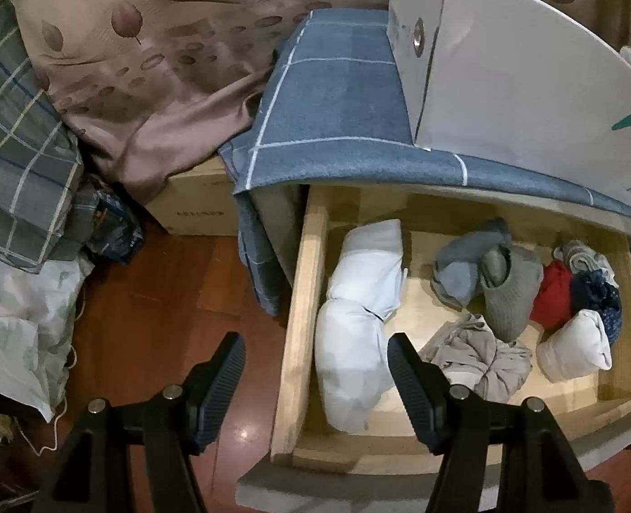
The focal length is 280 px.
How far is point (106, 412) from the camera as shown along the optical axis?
2.20 inches

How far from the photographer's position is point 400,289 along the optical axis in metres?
0.235

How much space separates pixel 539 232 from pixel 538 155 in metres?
0.200

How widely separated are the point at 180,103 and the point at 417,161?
0.541 metres

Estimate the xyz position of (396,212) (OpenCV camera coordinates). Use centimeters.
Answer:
(9.1, -4.9, 29.8)

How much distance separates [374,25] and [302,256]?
307 mm

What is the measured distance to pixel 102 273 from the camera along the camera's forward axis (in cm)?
65.0

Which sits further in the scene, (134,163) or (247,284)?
(247,284)

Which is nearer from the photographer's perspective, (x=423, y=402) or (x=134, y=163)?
(x=423, y=402)

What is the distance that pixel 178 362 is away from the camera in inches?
21.16

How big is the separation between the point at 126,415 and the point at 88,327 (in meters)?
0.805

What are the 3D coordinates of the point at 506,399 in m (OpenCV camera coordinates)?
(0.163, 0.122, 0.172)

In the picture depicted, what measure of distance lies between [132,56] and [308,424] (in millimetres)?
627

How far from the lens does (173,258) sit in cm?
65.0

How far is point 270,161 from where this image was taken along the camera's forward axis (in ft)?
0.508

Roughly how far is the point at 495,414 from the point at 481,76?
149 millimetres

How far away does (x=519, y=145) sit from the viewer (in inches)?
5.24

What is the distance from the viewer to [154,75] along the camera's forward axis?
0.389 metres

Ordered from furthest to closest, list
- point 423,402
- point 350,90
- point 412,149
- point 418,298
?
1. point 418,298
2. point 350,90
3. point 412,149
4. point 423,402

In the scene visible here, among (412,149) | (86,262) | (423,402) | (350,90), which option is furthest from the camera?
(86,262)

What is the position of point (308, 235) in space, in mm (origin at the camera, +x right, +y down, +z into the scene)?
(-5, -16, 210)

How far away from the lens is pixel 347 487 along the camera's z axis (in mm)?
114

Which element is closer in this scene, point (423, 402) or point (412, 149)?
point (423, 402)
